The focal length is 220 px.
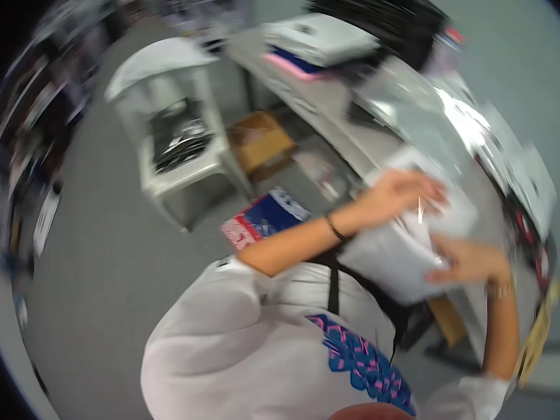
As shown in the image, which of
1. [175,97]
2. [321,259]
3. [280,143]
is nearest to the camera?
[321,259]

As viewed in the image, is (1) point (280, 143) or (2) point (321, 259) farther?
(1) point (280, 143)

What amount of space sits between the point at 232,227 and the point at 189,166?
15.81 inches

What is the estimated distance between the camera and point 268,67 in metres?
0.587

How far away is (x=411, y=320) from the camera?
747mm

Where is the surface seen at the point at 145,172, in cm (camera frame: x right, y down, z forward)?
(-53.2, -15.3, 71.7)

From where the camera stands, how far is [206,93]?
31.72 inches

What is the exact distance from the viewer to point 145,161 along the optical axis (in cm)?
72.2

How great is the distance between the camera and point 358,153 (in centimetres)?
47.1

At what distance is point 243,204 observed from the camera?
3.723 feet

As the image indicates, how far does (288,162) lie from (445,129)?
2.635ft

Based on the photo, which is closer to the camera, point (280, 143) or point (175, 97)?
point (175, 97)

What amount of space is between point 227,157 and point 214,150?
0.055m

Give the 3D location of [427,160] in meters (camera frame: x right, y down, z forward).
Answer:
(0.338, -0.121, 0.405)

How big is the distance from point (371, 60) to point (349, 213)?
47.8cm

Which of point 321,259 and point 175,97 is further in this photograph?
point 175,97

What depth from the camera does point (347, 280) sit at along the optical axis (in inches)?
17.46

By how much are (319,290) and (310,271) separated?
0.052 m

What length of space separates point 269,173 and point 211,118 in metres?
0.427

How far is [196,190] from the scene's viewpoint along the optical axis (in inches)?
42.17

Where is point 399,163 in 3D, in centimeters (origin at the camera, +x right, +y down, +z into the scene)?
(25.6, -10.5, 40.6)

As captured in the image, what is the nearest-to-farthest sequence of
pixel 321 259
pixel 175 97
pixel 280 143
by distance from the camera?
pixel 321 259
pixel 175 97
pixel 280 143

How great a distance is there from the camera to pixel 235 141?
1044mm
